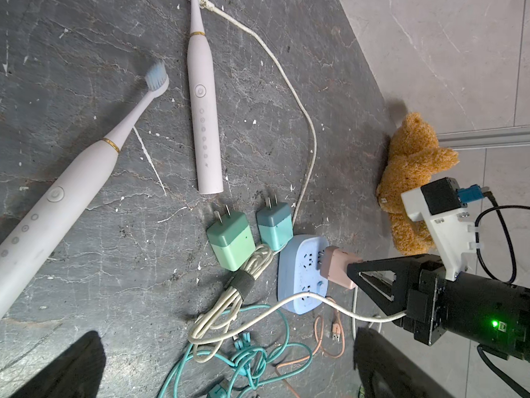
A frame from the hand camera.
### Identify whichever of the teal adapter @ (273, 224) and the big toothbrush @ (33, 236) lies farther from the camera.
teal adapter

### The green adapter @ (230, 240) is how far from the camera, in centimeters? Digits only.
25.8

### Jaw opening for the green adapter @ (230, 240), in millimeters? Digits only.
45

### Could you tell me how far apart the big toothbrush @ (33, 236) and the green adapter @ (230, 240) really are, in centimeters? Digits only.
15.8

